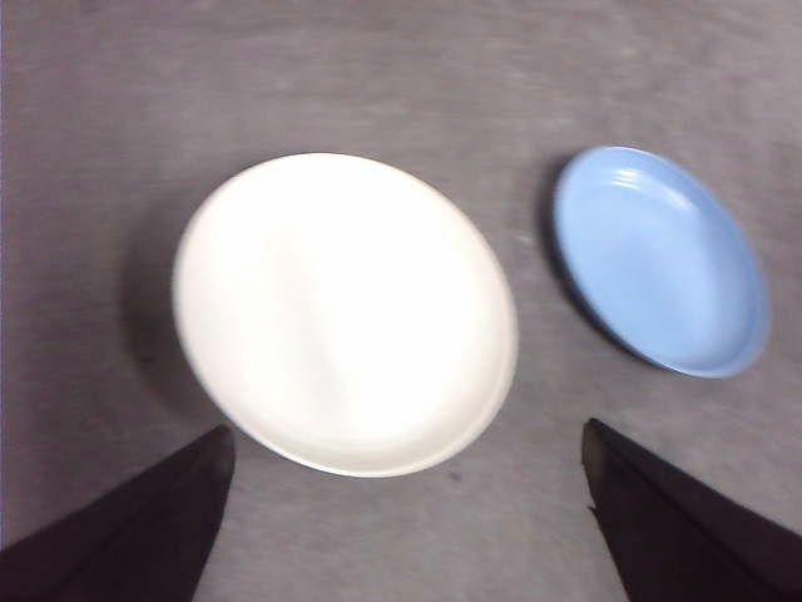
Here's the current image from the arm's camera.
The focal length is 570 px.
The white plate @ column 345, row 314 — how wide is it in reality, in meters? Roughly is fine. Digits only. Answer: 0.21
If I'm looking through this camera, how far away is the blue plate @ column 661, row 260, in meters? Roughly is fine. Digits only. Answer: 0.48
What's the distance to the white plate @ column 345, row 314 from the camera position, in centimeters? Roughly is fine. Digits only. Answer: 36
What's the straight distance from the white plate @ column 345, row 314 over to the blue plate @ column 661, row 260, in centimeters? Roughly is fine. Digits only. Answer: 28
